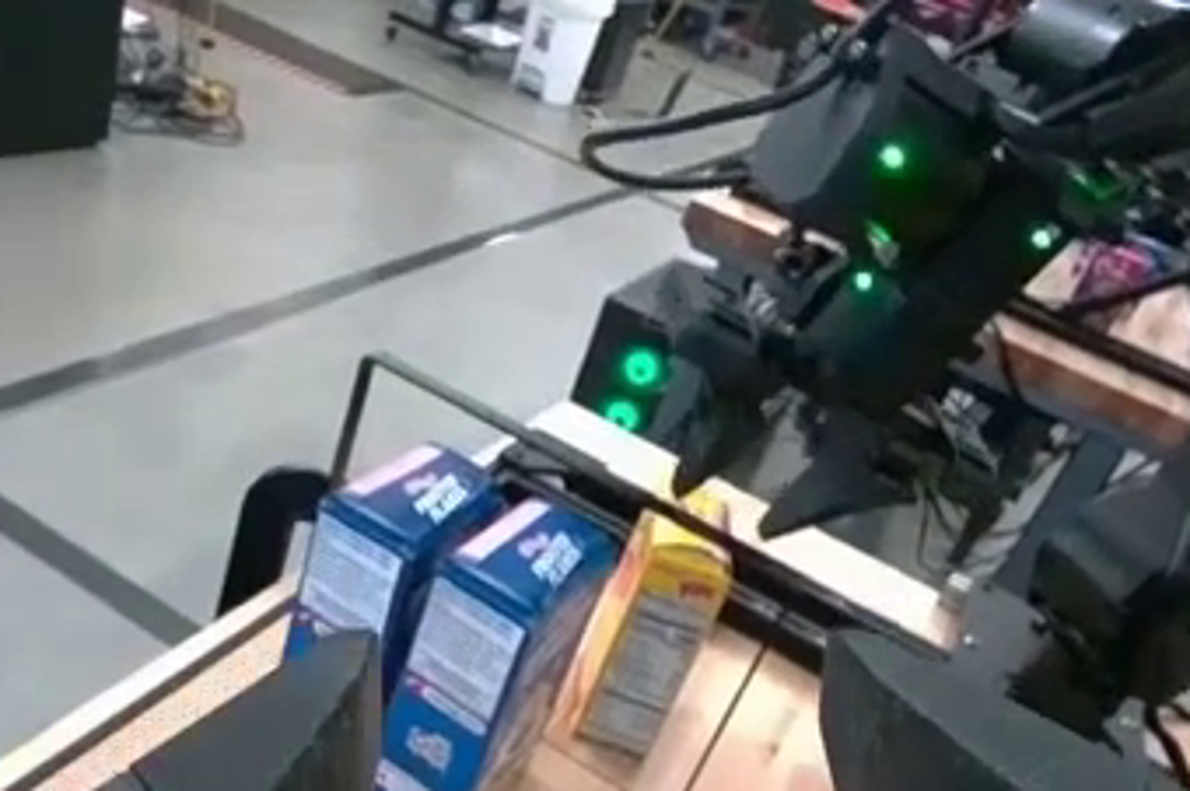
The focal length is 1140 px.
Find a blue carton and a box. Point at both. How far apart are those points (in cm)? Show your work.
Blue carton: at (519, 579), depth ≈ 39.2 cm
Box: at (411, 509), depth ≈ 40.7 cm
Gap in the image plane ≈ 4.6 cm
Depth gap = 40.7 - 39.2 = 1.5 cm
Distance = √(gap in the image plane² + depth gap²) = √(4.6² + 1.5²) = 4.8 cm
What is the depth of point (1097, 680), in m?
0.644
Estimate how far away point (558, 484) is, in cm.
77.4
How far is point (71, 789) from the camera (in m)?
0.406
